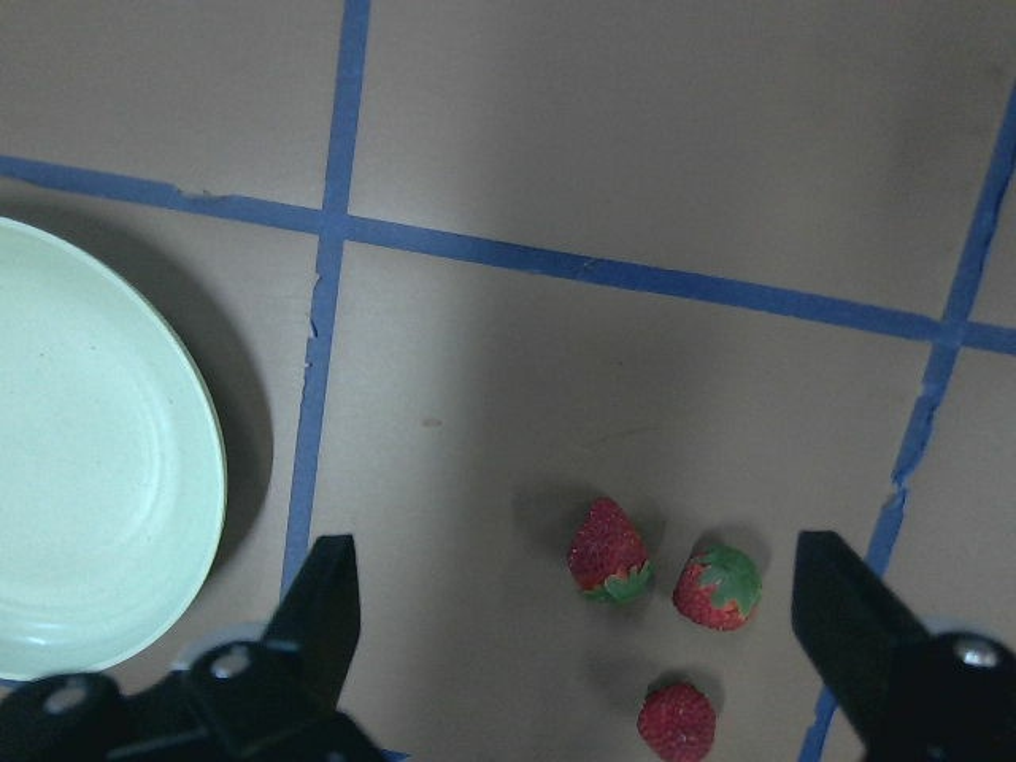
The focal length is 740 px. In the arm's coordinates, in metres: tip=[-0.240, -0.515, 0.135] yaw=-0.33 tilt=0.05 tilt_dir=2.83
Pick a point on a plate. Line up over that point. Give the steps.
Plate: at (111, 437)
Where the gripper would land: (576, 403)
Offset right in the image ~ -0.191 m
Offset up in the image ~ -0.014 m
Image right, in the arm's axes = (cos(yaw), sin(yaw)) = (cos(-0.33), sin(-0.33)) = (0.946, -0.324)
Image up, in the arm's axes = (-sin(yaw), cos(yaw)) = (0.324, 0.946)
Move = offset right * image right + offset up * image up = -0.191 * (0.946, -0.324) + (-0.014) * (0.324, 0.946) = (-0.185, 0.049) m
Target = tip + move = (-0.240, -0.515) + (-0.185, 0.049) = (-0.425, -0.466) m
Length of the move = sqrt((-0.185)**2 + 0.049**2) = 0.191 m
Lined up already (within 0.02 m)? 0.191 >= 0.02, so no
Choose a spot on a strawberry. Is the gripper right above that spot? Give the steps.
Strawberry: at (608, 559)
Where the gripper would land: (576, 403)
Offset right in the image ~ 0.012 m
Offset up in the image ~ -0.054 m
Image right, in the arm's axes = (cos(yaw), sin(yaw)) = (cos(-0.33), sin(-0.33)) = (0.946, -0.324)
Image up, in the arm's axes = (-sin(yaw), cos(yaw)) = (0.324, 0.946)
Move = offset right * image right + offset up * image up = 0.012 * (0.946, -0.324) + (-0.054) * (0.324, 0.946) = (-0.006, -0.055) m
Target = tip + move = (-0.240, -0.515) + (-0.006, -0.055) = (-0.246, -0.570) m
Length of the move = sqrt((-0.006)**2 + (-0.055)**2) = 0.055 m
Lined up (within 0.02 m)? 0.055 >= 0.02, so no
